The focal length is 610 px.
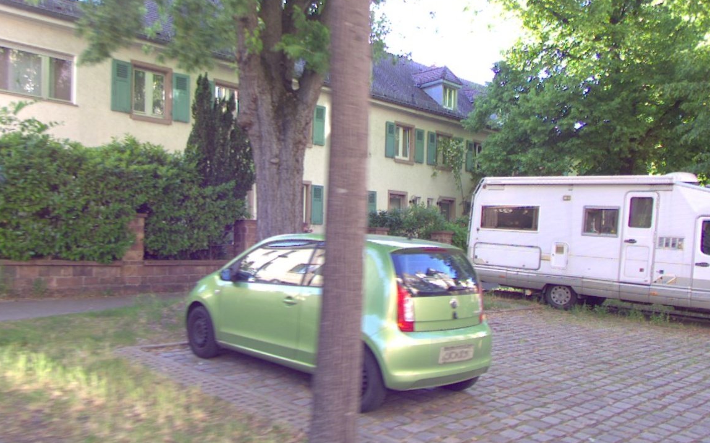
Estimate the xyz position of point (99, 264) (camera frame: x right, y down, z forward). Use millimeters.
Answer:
(-5106, 831, 11716)

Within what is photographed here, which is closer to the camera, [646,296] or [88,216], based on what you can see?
[88,216]

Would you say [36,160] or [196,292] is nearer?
[196,292]

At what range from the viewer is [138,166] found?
1246 centimetres

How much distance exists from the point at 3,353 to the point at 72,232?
6124 mm

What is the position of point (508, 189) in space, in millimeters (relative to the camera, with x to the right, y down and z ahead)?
(3551, -714, 15094)

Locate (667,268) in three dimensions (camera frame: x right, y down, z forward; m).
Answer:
(6.05, 0.91, 12.90)

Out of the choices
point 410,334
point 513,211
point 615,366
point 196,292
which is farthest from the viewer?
point 513,211

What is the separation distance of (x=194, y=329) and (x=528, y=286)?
9.82 m

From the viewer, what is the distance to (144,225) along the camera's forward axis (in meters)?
12.7

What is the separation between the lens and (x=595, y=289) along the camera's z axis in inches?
544

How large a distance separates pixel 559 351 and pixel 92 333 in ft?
19.9

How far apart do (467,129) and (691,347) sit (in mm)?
20107

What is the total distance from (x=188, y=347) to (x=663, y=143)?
18512 millimetres

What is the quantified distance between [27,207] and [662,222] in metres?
12.2

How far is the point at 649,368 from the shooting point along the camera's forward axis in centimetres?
792

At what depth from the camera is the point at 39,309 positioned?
924cm

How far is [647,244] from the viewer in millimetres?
13190

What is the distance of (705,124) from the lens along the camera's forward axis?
15.5 metres

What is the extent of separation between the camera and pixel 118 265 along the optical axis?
12.0 metres

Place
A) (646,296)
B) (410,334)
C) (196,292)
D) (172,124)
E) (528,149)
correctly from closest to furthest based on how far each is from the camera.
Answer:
(410,334)
(196,292)
(646,296)
(172,124)
(528,149)

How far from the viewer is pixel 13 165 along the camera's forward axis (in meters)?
10.6

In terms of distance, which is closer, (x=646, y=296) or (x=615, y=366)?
(x=615, y=366)
